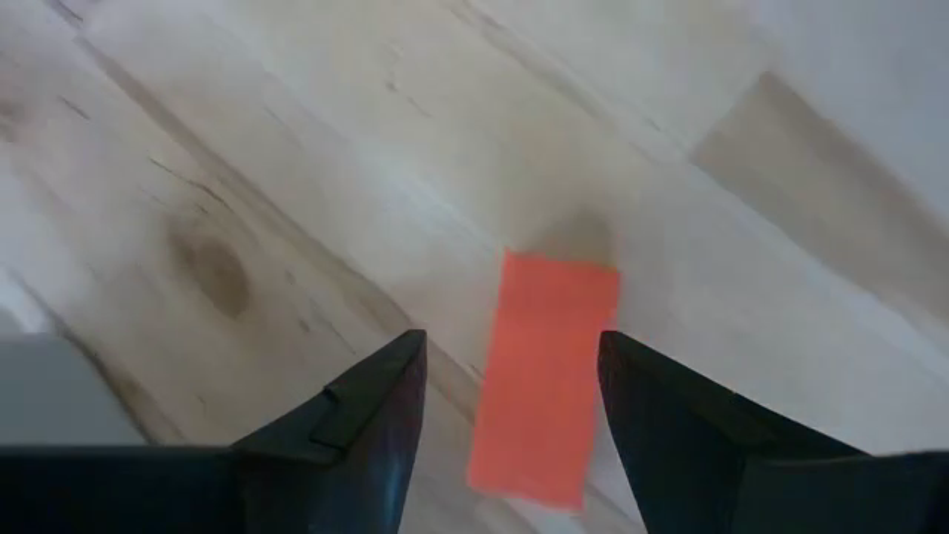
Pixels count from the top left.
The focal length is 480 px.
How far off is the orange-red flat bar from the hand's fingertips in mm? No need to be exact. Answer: roughly 13 mm
